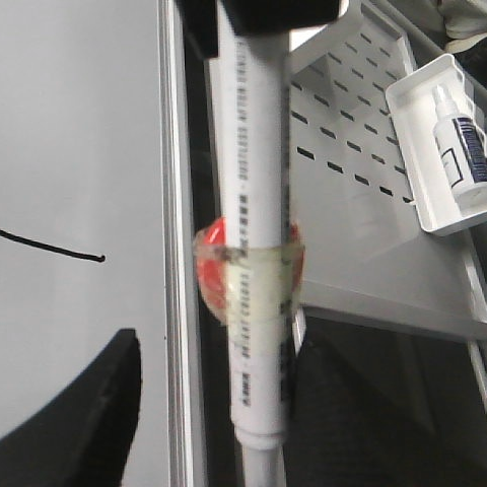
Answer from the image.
In which direction and by how much should the end effector translate sideways to align with the marker, in centimetres?
Right 0.7 centimetres.
Give me the range from the camera to the marker. (Unit: centimetres)
9.7 centimetres.
L/R offset to the board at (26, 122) from the tips, in centimetres?
Left 9.4 centimetres.
